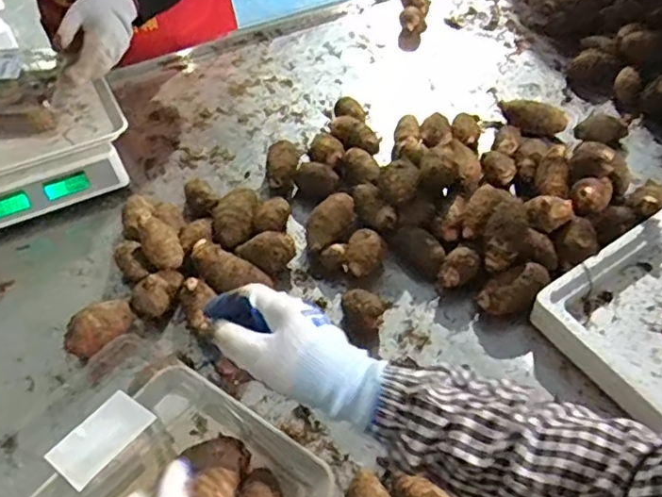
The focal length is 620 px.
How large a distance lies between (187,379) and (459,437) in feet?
0.896

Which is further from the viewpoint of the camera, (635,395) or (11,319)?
(11,319)

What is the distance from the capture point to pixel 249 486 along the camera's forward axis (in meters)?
0.488

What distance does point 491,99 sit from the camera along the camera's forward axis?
3.638 feet

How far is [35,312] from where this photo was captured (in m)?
0.796

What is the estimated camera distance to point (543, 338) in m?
0.741

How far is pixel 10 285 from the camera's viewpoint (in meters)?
0.822

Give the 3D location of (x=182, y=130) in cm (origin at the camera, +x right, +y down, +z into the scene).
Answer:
(-24.1, -19.2, 102.0)

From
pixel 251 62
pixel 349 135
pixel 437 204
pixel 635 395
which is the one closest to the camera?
pixel 635 395

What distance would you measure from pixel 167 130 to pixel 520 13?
2.638 feet

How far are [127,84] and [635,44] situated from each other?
0.904 metres

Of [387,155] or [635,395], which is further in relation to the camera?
[387,155]

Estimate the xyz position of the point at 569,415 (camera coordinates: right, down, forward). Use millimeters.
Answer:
(163, 114, 412)

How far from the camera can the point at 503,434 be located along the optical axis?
1.321 feet

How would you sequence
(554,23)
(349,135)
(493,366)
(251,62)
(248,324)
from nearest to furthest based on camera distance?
(248,324) < (493,366) < (349,135) < (251,62) < (554,23)

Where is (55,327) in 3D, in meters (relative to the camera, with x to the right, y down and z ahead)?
(-0.339, 0.098, 0.778)

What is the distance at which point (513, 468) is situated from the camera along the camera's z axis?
0.386 metres

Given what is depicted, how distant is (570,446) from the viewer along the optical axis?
38.4 centimetres

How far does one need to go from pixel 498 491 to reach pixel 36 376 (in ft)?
1.838

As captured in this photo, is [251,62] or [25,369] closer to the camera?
[25,369]

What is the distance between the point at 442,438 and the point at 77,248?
25.04 inches

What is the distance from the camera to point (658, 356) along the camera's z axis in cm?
70.4

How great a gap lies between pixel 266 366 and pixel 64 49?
2.175ft
